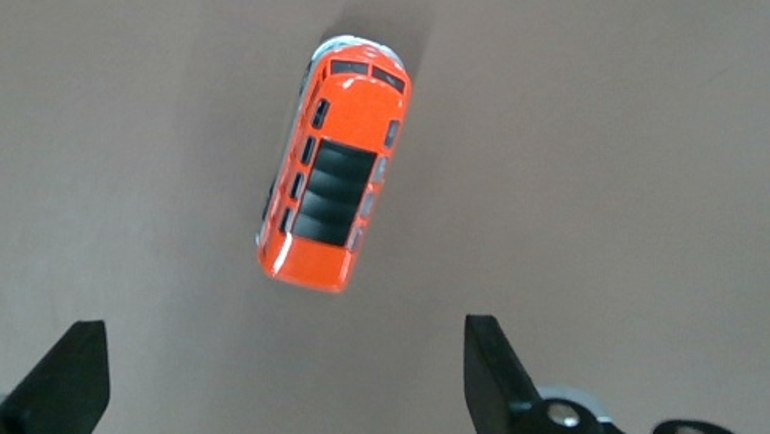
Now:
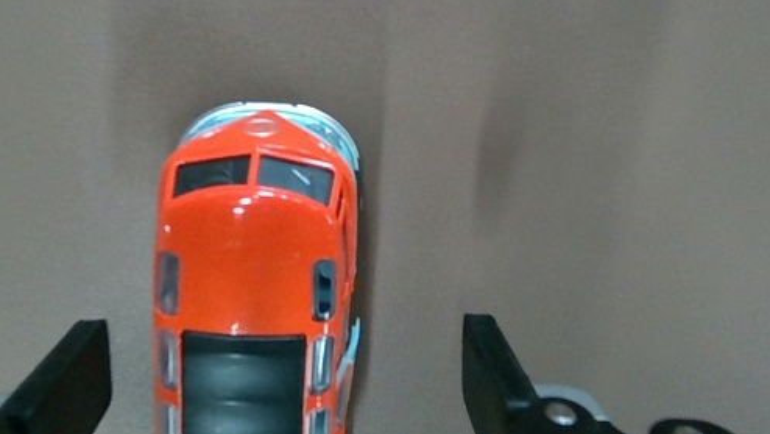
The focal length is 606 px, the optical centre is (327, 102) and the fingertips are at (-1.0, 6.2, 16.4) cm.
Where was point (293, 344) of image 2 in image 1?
[371, 155]
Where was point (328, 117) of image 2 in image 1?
[396, 55]
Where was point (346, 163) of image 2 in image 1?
[408, 79]
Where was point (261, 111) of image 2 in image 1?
[364, 43]
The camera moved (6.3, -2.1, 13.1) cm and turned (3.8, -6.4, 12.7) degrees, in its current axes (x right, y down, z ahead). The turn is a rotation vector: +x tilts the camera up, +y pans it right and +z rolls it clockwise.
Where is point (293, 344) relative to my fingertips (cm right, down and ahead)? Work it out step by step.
Same point in image 1: (371, 155)
Lens distortion: small
With the camera's turn undone = (371, 155) rotated by (-3.8, 6.4, -12.7) degrees = (455, 178)
Disparity in y = 178 − 344 = -166 px
Pixels from centre = 178 − 102 = 76 px
Depth = (focal length × move down − pixels from centre × move ahead) / disparity = (606 × (-2.1) − 76 × 13.1) / (-166) = (-1272.6 − 995.6) / (-166) = -2268.2 / (-166) = 13.7 cm
Right of the camera = (x − centre x) × depth / focal length = (293 − 327) × 13.7 / 606 = -0.8 cm
Down from the camera = (y − centre y) × depth / focal length = (344 − 102) × 13.7 / 606 = 5.5 cm
From the fingertips = (right, down, depth) − fingertips = (-0.8, 5.5, 13.7) − (-1.0, 6.2, 16.4) = (0.2, -0.7, -2.7) cm
If I closed now, would that point be between the fingertips? maybe
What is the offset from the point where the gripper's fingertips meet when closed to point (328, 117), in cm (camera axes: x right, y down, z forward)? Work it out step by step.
Same point in image 1: (396, 55)
Lens distortion: small
With the camera's turn undone = (396, 55) rotated by (-3.8, 6.4, -12.7) degrees = (457, 73)
Disparity in x = 457 − 328 = 129 px
Pixels from centre = 457 − 327 = 130 px
Depth = (focal length × move right − pixels from centre × move ahead) / disparity = (606 × 6.3 − 130 × 13.1) / 129 = (3817.8 − 1703) / 129 = 2114.8 / 129 = 16.4 cm
Right of the camera = (x − centre x) × depth / focal length = (328 − 327) × 16.4 / 606 = 0.0 cm
Down from the camera = (y − centre y) × depth / focal length = (117 − 102) × 16.4 / 606 = 0.4 cm
From the fingertips = (right, down, depth) − fingertips = (0.0, 0.4, 16.4) − (-1.0, 6.2, 16.4) = (1.0, -5.8, 0.0) cm
If I closed now, would that point be between the fingertips? no
